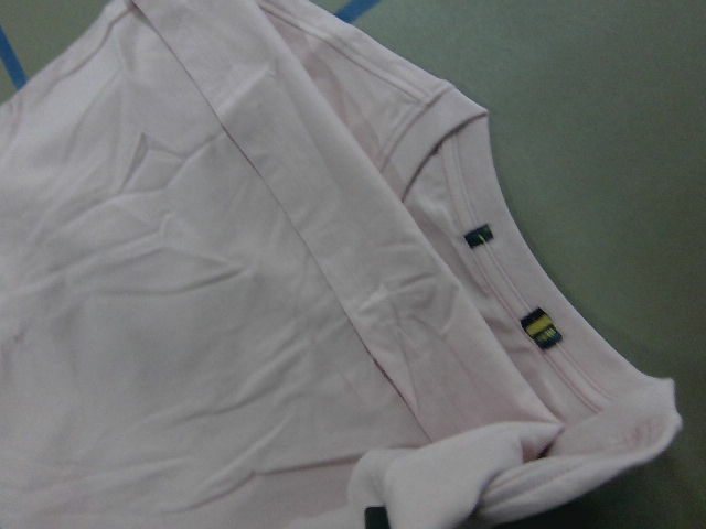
Camera-to-pixel (442, 388) range? Around 24.5 centimetres
For this image, determine the depth of pixel (678, 135). Around 23.1 centimetres
Guess how far pixel (467, 315) is from the lens. Around 24.0 centimetres
Say which is nearer to the lens: pixel (686, 440) or pixel (249, 478). Pixel (686, 440)
Along the viewing direction, how far away is pixel (675, 114)? Around 23.1 centimetres
